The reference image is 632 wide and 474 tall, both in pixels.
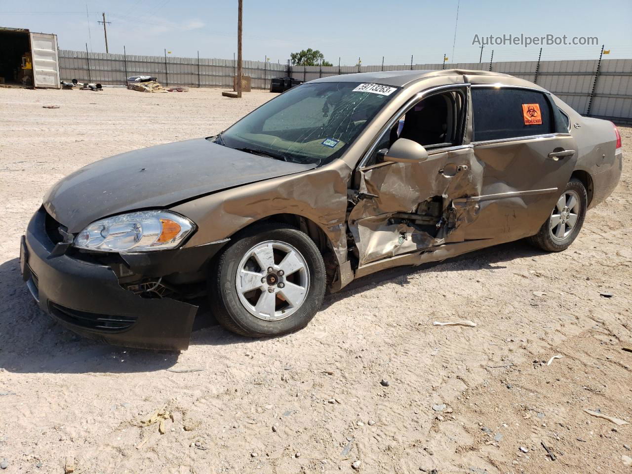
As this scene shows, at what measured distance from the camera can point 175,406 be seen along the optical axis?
253 cm

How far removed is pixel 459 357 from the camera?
10.2ft

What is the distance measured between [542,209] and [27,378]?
14.1 ft

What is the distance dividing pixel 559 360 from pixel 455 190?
1476 mm

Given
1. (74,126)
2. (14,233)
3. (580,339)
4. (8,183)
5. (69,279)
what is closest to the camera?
(69,279)

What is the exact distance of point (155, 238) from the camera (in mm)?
2689

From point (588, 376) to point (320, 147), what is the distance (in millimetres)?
2247

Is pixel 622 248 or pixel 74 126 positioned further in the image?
pixel 74 126

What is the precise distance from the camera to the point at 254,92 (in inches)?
1410

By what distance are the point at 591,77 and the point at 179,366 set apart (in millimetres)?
24828

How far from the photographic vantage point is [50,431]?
230 cm

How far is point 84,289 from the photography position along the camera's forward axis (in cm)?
263

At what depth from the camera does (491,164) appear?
4113 mm

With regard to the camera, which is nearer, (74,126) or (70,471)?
(70,471)

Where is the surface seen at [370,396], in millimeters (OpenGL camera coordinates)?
(298, -868, -2689)

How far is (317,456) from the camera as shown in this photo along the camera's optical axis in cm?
223

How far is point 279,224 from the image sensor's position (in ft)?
10.2

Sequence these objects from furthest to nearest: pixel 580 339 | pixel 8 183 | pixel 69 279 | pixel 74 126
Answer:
pixel 74 126, pixel 8 183, pixel 580 339, pixel 69 279

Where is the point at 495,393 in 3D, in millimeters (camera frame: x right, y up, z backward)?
(1004, -874, -2760)

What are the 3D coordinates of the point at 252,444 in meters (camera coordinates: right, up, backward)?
(-0.29, -0.96, -2.29)

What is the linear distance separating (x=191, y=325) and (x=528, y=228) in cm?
332

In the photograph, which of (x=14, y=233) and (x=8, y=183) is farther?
(x=8, y=183)

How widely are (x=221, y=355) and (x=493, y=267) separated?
2.87 meters
